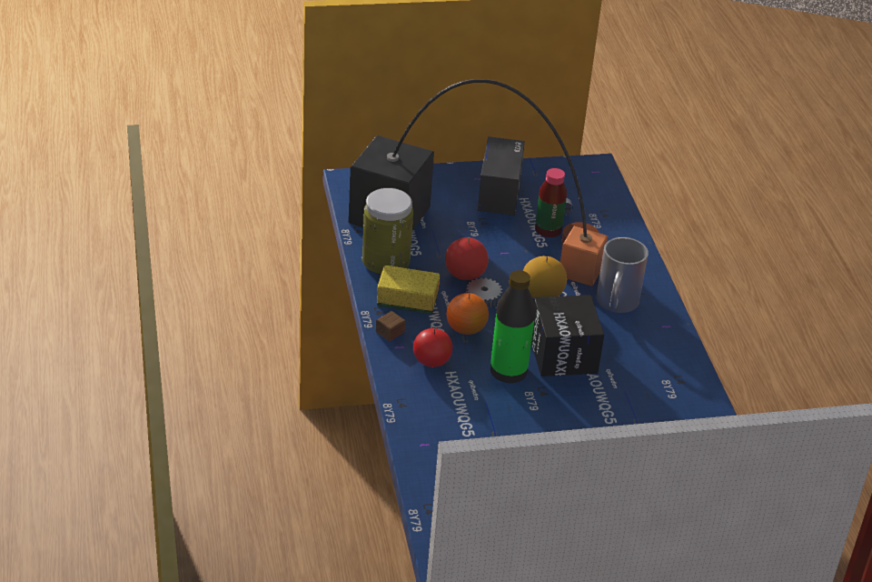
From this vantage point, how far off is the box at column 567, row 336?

2.44 meters

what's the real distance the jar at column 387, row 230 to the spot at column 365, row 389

0.97 meters

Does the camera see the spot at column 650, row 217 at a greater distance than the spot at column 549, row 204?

yes

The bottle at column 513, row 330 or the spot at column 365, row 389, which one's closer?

the bottle at column 513, row 330

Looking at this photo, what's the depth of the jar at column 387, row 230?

2.59 meters

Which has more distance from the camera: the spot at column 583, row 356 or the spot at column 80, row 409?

the spot at column 80, row 409

